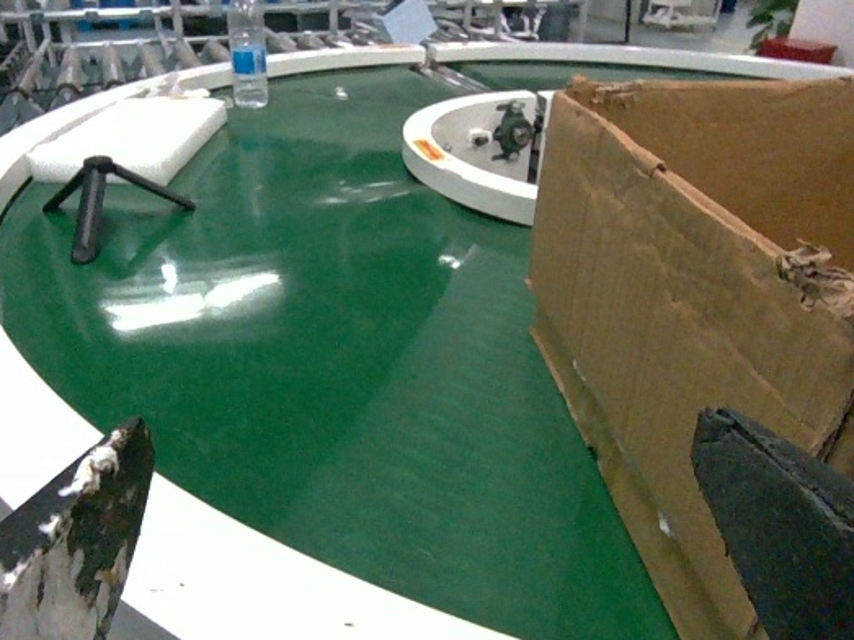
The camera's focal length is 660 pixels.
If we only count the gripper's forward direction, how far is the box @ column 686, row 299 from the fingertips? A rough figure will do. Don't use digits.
seventeen centimetres
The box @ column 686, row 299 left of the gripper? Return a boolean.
false
